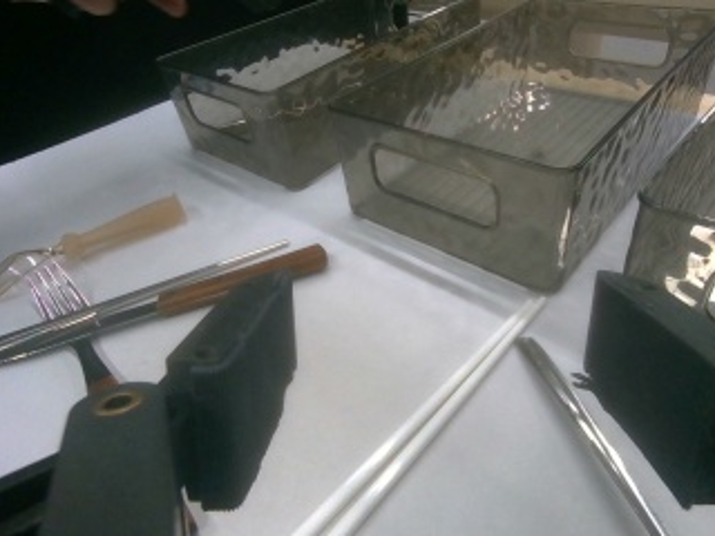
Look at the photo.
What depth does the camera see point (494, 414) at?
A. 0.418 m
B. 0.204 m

B. 0.204 m

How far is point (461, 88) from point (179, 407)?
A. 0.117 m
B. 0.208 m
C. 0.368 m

C. 0.368 m

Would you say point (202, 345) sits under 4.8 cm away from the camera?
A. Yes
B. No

B. No

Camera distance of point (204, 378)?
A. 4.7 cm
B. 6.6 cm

B. 6.6 cm

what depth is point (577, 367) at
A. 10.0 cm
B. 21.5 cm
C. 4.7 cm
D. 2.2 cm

B. 21.5 cm

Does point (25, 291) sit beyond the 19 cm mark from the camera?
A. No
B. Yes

B. Yes

